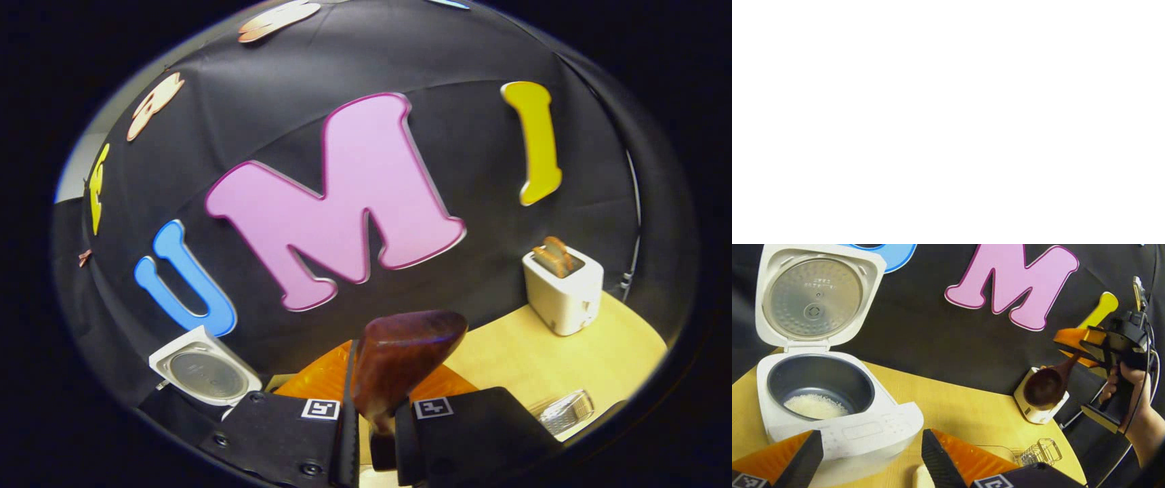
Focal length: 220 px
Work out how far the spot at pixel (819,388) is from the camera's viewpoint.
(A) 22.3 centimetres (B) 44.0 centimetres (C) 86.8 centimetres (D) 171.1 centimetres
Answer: B
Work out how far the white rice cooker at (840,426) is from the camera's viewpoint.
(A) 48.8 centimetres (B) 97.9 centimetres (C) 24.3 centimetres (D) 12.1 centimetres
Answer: C
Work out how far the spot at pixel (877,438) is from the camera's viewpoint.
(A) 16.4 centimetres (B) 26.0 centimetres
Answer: B
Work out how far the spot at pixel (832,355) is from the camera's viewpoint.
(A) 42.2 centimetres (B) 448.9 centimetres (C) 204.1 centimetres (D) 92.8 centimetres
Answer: A
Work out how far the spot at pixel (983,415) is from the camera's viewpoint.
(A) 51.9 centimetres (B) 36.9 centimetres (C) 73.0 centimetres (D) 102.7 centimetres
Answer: C
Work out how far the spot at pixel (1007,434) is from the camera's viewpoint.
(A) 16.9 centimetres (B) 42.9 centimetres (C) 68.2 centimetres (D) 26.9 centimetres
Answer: C
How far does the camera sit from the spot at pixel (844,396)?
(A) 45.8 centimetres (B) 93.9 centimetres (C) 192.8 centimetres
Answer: A
